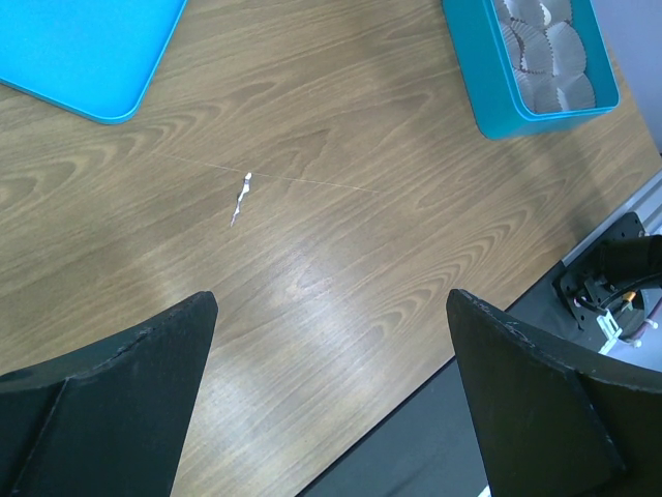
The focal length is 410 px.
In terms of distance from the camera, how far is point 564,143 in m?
0.53

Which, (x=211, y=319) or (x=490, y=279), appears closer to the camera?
(x=211, y=319)

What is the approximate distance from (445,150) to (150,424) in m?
0.41

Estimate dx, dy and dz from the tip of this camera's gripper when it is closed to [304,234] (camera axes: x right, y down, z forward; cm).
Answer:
(-2.4, -3.3, 20.6)

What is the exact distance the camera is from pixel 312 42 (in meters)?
0.39

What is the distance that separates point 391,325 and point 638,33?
2.034 feet

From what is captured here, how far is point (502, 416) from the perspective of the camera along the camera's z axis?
102 millimetres

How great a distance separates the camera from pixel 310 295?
1.148ft

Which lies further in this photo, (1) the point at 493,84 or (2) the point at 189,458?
(1) the point at 493,84

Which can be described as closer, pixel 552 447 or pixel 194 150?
pixel 552 447

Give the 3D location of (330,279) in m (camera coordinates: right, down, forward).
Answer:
(-0.004, 0.024, 0.360)

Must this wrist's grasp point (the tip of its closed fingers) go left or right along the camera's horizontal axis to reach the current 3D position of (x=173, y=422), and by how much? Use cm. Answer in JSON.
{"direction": "left", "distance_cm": 4.3}

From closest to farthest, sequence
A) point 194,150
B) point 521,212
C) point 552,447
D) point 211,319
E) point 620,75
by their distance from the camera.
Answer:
1. point 552,447
2. point 211,319
3. point 194,150
4. point 521,212
5. point 620,75

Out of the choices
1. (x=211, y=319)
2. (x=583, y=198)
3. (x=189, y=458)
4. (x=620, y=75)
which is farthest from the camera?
(x=620, y=75)

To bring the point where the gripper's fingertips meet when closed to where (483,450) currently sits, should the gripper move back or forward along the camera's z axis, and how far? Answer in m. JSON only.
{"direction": "back", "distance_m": 0.033}

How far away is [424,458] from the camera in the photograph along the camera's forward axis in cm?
37.1

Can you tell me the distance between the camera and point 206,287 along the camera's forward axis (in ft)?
1.03

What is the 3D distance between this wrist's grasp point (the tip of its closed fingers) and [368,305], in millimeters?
227

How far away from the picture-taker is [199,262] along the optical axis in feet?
1.03

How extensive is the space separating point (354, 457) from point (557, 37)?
1.786ft

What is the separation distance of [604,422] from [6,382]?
99 millimetres

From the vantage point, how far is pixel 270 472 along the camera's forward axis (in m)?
0.32

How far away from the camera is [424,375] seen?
387 mm

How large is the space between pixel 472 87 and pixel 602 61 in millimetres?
189

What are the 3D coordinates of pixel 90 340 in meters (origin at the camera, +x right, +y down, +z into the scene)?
(-0.169, 0.061, 0.277)

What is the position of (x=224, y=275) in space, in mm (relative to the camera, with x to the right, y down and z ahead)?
(-87, 19, 322)

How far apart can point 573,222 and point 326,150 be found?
0.34 metres
